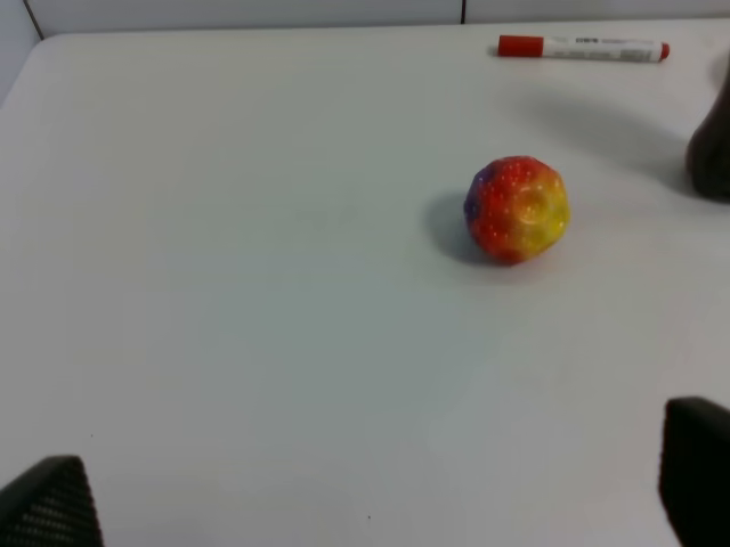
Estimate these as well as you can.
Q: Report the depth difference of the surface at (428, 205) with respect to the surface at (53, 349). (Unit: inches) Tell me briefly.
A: The depth of the surface at (428, 205) exceeds that of the surface at (53, 349) by 2.9 in.
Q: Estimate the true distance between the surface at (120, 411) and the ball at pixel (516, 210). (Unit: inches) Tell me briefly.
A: Straight-line distance, the surface at (120, 411) to the ball at pixel (516, 210): 10.3 in.
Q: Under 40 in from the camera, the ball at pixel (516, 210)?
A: Yes.
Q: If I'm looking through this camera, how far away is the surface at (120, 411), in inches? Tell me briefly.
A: Measured from the camera, the surface at (120, 411) is 15.7 in away.
